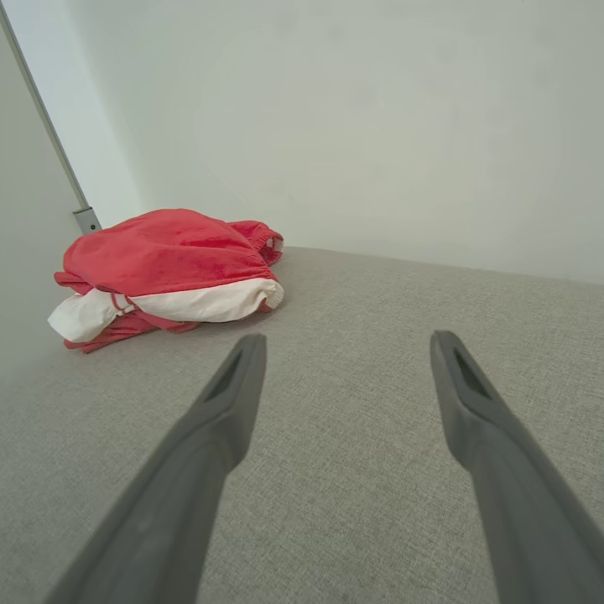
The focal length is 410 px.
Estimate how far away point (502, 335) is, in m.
0.288
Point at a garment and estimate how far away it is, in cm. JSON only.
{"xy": [166, 272], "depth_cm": 34.7}
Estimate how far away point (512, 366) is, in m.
0.258
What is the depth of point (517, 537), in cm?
6.3
